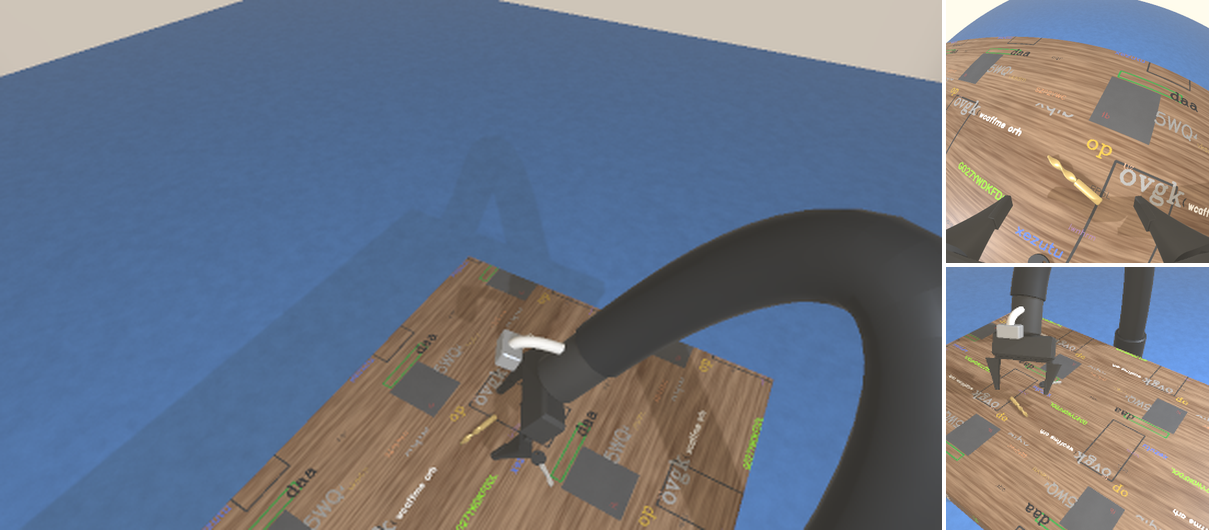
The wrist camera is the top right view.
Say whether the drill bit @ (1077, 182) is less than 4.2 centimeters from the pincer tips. Yes
